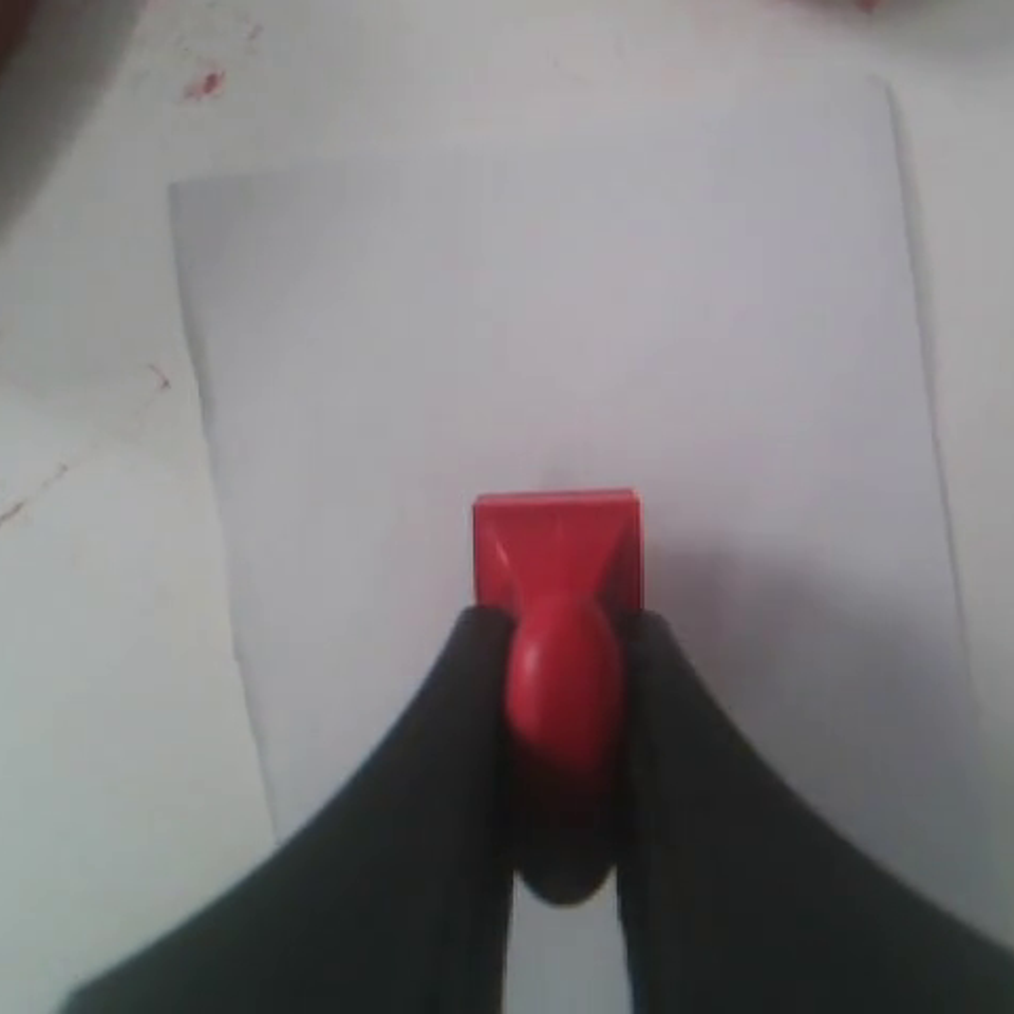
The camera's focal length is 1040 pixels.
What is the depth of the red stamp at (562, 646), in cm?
11.1
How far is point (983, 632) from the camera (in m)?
0.159
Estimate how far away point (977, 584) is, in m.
0.159
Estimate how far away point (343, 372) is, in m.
0.161
